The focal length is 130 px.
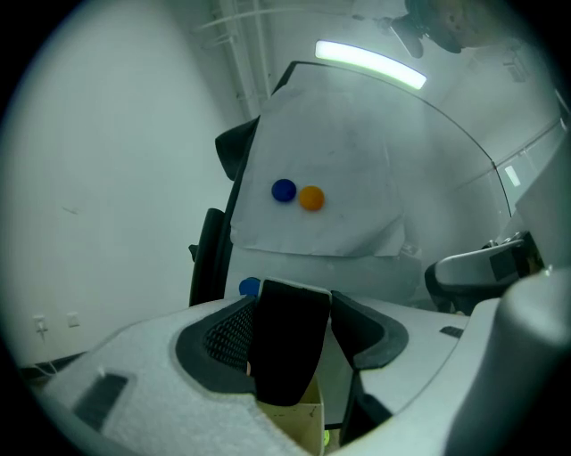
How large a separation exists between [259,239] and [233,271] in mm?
48

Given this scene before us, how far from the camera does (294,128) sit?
18.0cm

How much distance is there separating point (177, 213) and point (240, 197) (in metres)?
1.416

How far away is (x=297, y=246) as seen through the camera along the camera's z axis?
14.3 centimetres

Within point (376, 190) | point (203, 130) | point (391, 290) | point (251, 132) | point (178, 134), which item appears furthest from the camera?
point (203, 130)

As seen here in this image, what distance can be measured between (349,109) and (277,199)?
0.214 metres

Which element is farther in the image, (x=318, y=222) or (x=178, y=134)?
(x=178, y=134)

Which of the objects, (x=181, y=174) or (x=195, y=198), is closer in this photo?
(x=181, y=174)

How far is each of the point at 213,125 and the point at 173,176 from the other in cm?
91.0

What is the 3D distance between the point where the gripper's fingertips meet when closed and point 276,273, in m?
0.038

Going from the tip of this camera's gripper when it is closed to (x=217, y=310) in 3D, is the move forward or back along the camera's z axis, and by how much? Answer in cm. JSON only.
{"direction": "back", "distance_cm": 3.6}

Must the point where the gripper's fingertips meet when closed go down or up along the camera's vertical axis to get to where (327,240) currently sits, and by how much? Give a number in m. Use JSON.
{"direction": "up", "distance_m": 0.039}

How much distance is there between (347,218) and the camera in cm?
15.0

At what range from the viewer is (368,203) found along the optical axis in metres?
0.152

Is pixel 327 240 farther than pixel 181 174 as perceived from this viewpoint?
No

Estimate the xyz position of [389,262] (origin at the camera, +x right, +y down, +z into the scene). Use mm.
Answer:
(124, 42, 140)

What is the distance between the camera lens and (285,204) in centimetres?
15.6

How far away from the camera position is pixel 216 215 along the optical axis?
14.7 cm

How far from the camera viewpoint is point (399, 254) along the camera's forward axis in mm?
141

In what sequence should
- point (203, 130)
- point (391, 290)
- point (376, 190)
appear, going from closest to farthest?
point (391, 290), point (376, 190), point (203, 130)

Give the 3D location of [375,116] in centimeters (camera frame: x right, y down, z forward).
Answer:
(17.8, -22.9, 19.9)

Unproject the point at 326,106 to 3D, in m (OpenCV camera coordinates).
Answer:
(0.067, -0.214, 0.184)

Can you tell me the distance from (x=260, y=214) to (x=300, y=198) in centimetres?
4.9

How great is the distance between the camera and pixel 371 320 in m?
0.061

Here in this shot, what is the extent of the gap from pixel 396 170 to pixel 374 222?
111 mm

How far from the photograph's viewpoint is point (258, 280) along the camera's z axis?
13.2 centimetres

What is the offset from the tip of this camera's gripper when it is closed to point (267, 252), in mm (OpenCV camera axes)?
(-31, -26, 36)
